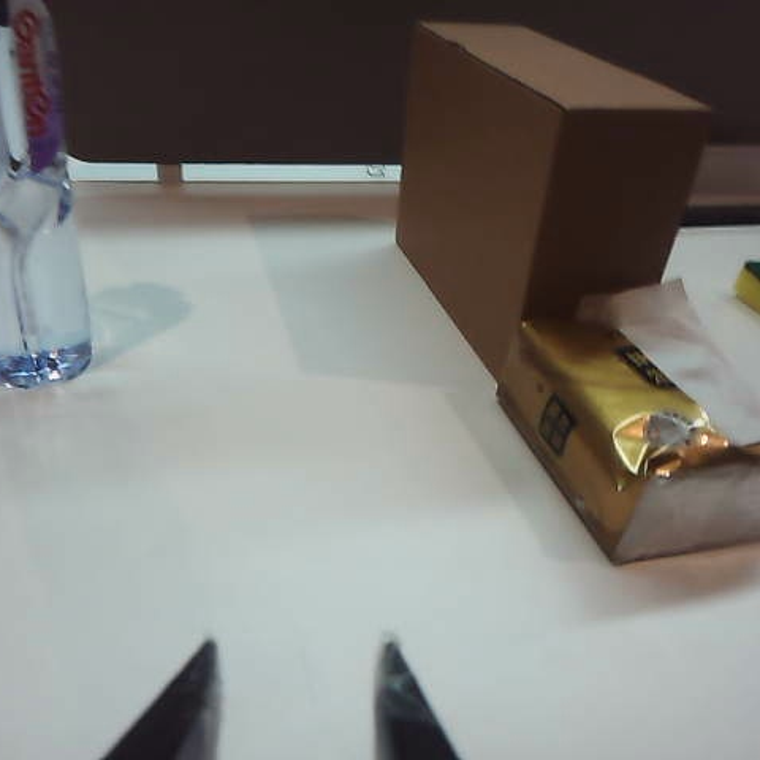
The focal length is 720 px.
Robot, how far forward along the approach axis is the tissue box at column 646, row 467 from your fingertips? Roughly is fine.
8 in more.
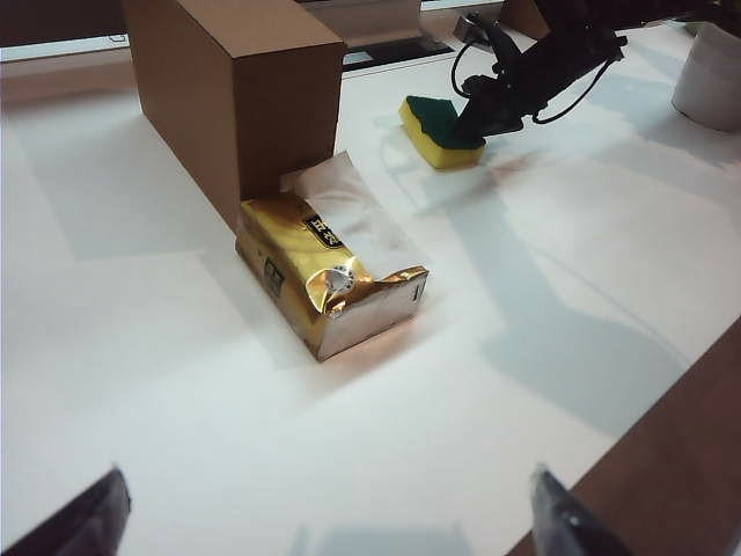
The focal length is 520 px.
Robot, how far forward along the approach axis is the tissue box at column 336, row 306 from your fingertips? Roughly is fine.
10 in more.
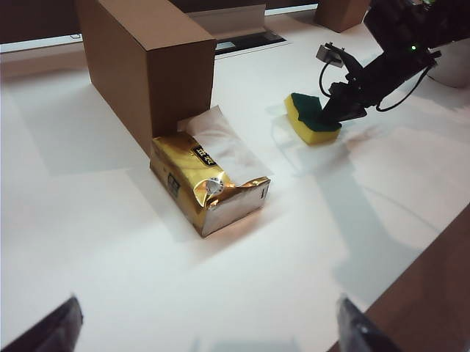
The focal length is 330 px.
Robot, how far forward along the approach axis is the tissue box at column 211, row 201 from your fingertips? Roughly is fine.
10 in more.
